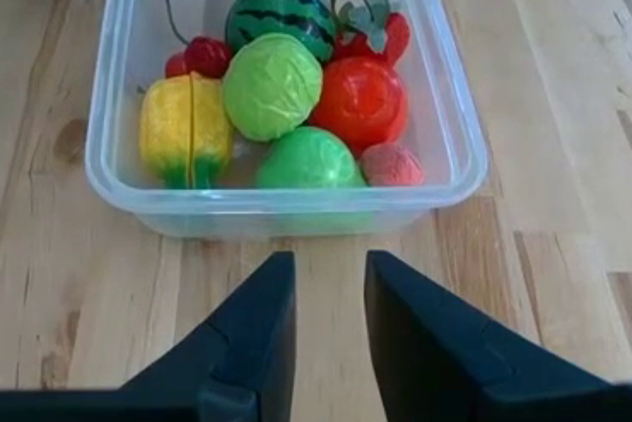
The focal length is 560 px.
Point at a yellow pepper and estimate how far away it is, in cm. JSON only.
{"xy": [185, 132], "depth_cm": 26.7}
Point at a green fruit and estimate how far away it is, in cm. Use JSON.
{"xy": [272, 76], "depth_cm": 25.6}
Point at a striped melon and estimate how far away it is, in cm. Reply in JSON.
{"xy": [280, 5], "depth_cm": 29.1}
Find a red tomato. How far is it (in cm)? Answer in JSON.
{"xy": [361, 111], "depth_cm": 28.4}
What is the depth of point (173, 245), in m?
0.282
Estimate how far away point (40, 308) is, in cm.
25.9
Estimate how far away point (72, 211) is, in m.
0.287
